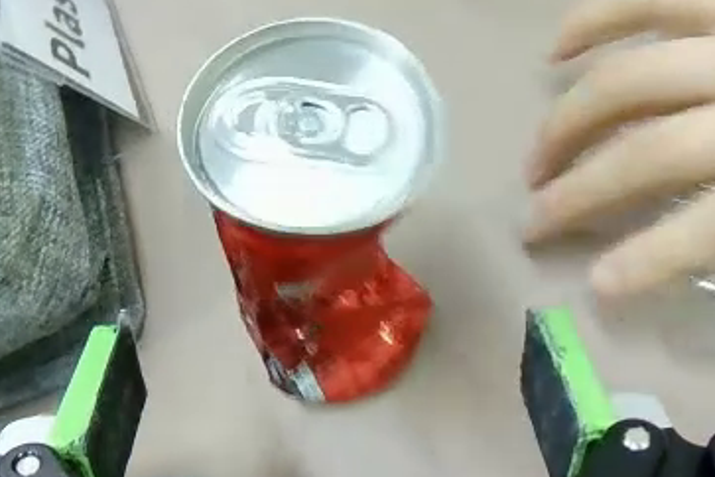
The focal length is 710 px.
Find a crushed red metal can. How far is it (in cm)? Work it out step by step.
Location: (312, 121)
Endpoints: (223, 245), (435, 165)
Size in pixels = √((435 - 223)² + (245 - 165)²) = 227 px
True size ≈ 4.5 cm
Distance from the camera = focal length × true size / size in pixels = 710 × 4.5 / 227 = 14.1 cm
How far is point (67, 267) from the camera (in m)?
0.22
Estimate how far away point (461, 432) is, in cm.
21.1
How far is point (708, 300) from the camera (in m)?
0.21
